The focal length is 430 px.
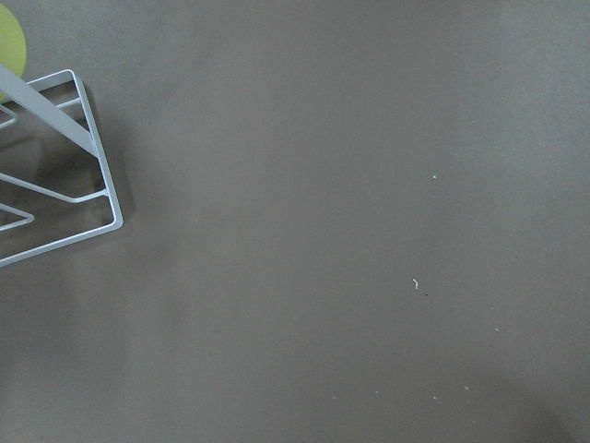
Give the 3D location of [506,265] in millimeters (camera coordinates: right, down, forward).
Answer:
(163, 32, 332)

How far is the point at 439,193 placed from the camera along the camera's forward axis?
339 mm

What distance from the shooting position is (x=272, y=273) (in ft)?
1.077

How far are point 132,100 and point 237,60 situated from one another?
0.091 meters

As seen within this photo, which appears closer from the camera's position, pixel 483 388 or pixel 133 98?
pixel 483 388

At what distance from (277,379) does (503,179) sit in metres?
0.236

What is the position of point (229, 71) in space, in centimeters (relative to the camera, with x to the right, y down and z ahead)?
(-5.4, -12.5, 35.1)

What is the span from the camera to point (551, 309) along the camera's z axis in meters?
0.328

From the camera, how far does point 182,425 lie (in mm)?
311

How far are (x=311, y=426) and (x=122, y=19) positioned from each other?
0.356 meters

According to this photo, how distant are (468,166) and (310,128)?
0.428ft

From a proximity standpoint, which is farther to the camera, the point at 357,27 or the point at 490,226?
the point at 357,27

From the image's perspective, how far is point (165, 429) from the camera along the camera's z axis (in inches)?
12.23

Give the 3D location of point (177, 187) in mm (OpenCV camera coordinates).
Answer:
(-93, -28, 336)

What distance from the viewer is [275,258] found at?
33.0cm

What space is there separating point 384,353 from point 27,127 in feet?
1.080

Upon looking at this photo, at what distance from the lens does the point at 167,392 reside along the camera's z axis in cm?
31.4

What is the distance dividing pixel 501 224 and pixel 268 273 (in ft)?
0.610

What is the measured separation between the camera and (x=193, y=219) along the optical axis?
333mm

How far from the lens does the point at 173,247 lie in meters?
0.330

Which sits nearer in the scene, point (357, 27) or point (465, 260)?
point (465, 260)
